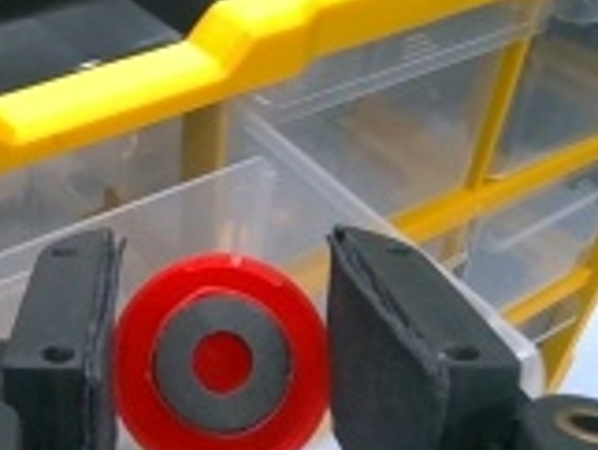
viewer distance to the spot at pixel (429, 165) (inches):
11.7
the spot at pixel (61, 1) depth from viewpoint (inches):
8.3
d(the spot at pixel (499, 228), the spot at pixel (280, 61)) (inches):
6.6
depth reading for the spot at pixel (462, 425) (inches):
3.0
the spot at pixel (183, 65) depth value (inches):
7.4
